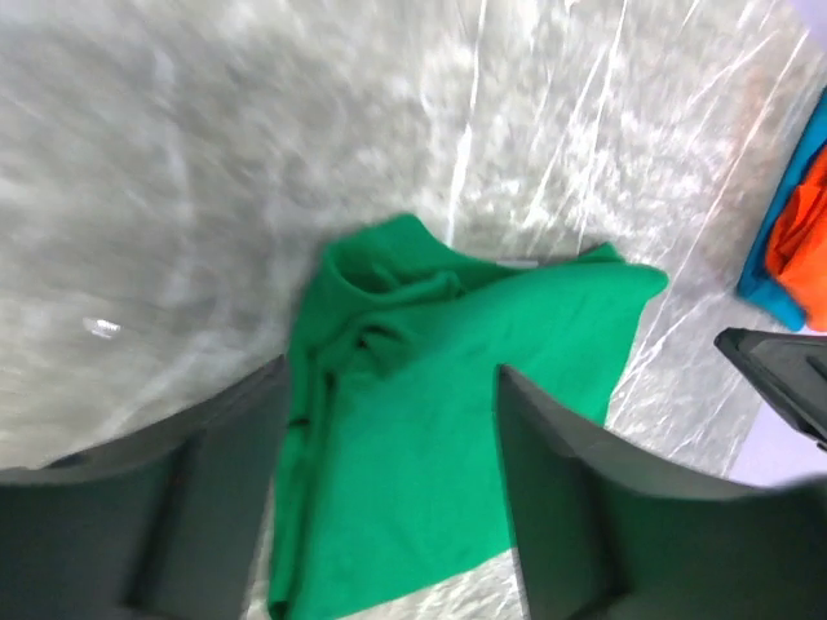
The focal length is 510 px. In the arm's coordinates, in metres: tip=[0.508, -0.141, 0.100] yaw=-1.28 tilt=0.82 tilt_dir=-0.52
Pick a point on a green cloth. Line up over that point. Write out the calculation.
Green cloth: pixel (392, 497)
Spot straight below the gripper: (280, 302)
Error right in the image ≈ 0.037 m
Error up in the image ≈ -0.102 m
Image right, in the arm's axes = (cos(yaw), sin(yaw)) = (cos(-1.28), sin(-1.28)) = (0.287, -0.958)
Image up, in the arm's axes = (-sin(yaw), cos(yaw)) = (0.958, 0.287)
Move = error right × image right + error up × image up = 0.037 × (0.287, -0.958) + (-0.102) × (0.958, 0.287) = (-0.087, -0.065) m
New position = tip + move = (0.508, -0.141) + (-0.087, -0.065) = (0.421, -0.206) m
Distance to move = √((-0.087)² + (-0.065)²) = 0.109 m
Lined up already (within 0.02 m)? 0.109 ≥ 0.02, so no
